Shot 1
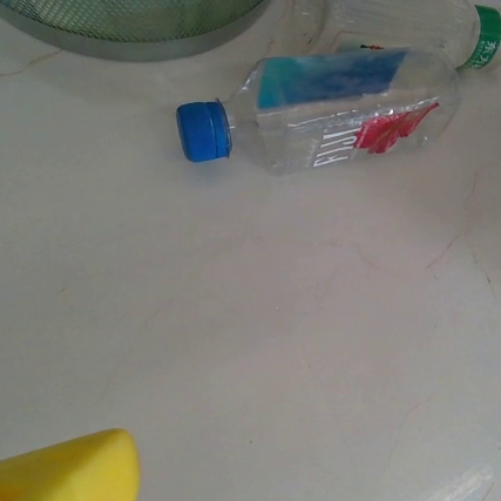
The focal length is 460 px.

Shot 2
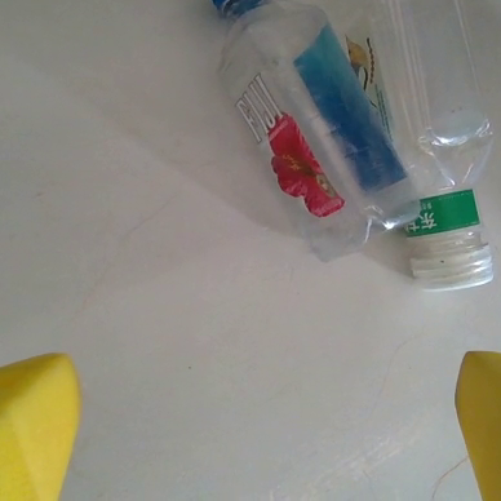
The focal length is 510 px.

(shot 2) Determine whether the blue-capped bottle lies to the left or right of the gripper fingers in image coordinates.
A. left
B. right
B.
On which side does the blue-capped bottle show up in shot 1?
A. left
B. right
B.
